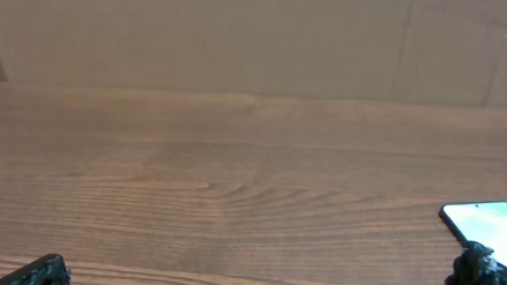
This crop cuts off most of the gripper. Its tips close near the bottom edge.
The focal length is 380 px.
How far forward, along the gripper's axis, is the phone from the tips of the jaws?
The phone: 8.2in.
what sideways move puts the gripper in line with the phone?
8.9in to the right, more or less.
